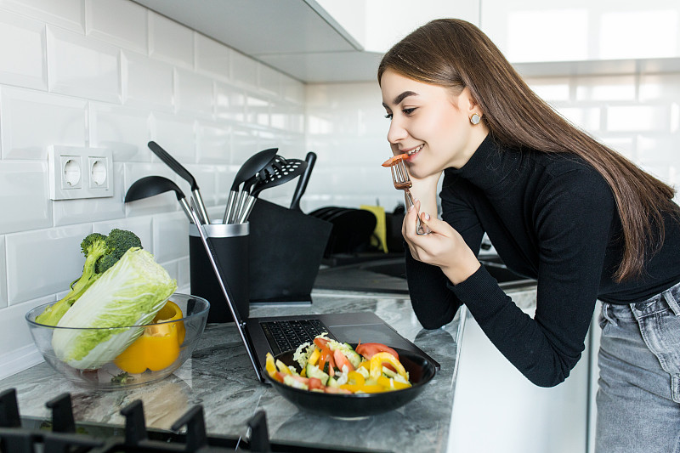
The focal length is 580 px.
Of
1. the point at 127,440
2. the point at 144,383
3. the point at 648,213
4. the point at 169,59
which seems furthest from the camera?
the point at 169,59

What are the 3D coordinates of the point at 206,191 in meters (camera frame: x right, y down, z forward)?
(-0.34, -0.09, 1.50)

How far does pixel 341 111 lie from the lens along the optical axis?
2.24 m

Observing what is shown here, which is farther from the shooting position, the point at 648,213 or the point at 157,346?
the point at 648,213

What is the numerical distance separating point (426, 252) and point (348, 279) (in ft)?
2.48

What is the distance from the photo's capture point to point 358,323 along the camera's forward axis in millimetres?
1137

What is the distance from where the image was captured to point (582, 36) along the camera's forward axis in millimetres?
1700

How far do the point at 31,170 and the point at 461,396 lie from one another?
3.03 ft

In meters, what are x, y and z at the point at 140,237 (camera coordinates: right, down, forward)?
(-0.41, 0.02, 1.19)

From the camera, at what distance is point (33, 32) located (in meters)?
0.89

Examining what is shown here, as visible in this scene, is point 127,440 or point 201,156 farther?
point 201,156

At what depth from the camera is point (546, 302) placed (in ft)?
2.97

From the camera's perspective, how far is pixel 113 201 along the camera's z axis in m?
1.10

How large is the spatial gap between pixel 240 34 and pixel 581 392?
4.36ft

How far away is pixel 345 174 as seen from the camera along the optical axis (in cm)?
224

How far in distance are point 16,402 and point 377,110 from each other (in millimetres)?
1776

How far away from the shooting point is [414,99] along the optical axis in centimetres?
98

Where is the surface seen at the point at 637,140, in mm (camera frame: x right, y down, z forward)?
(1043, -301, 2047)

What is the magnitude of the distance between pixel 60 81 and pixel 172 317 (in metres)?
0.43

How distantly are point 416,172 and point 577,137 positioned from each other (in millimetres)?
282

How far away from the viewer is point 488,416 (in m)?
1.35

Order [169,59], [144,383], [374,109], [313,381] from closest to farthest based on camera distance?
[313,381] < [144,383] < [169,59] < [374,109]

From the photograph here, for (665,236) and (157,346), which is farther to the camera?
(665,236)
